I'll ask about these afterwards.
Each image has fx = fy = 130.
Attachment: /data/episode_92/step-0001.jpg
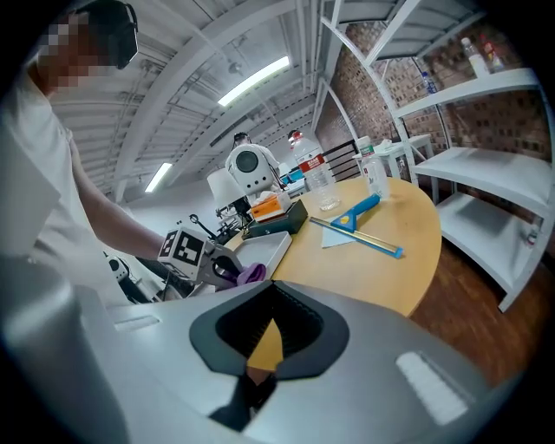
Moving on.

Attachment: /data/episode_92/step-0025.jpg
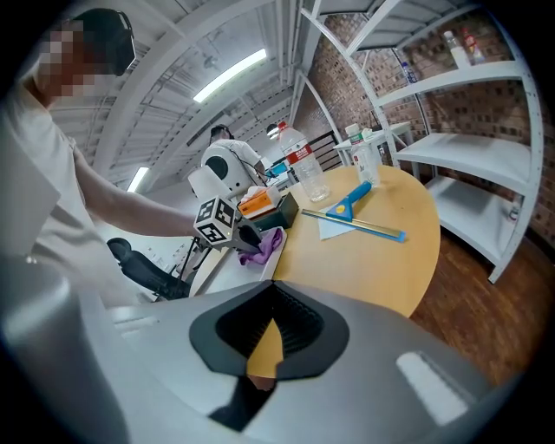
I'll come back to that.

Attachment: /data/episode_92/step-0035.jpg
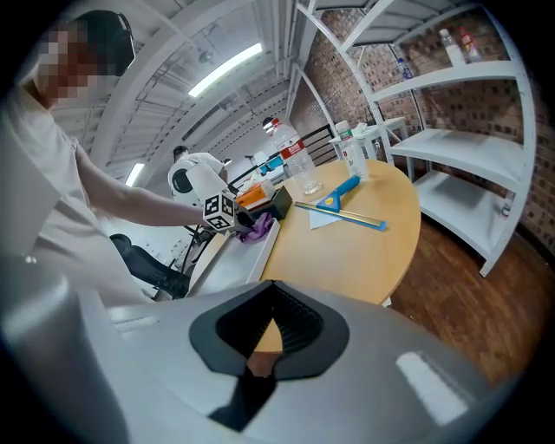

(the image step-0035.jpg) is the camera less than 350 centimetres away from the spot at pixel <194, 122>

yep

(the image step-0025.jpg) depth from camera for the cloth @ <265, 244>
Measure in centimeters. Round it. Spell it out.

thirty-three centimetres

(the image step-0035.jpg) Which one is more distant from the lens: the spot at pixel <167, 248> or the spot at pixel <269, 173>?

the spot at pixel <167, 248>

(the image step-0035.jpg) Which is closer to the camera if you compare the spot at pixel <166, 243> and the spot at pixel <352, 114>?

the spot at pixel <352, 114>

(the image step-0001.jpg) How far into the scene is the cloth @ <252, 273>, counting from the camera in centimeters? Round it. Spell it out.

twenty-seven centimetres

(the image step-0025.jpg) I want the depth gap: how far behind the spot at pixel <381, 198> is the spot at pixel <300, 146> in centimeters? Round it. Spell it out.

eleven centimetres

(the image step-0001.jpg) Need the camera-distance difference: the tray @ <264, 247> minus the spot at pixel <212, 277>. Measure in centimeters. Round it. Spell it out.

seventeen centimetres

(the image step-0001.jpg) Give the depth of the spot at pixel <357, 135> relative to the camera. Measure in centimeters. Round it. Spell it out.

one hundred ninety-eight centimetres

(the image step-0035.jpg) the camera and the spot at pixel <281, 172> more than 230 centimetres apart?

nope

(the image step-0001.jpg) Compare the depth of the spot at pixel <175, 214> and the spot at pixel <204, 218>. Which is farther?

the spot at pixel <204, 218>

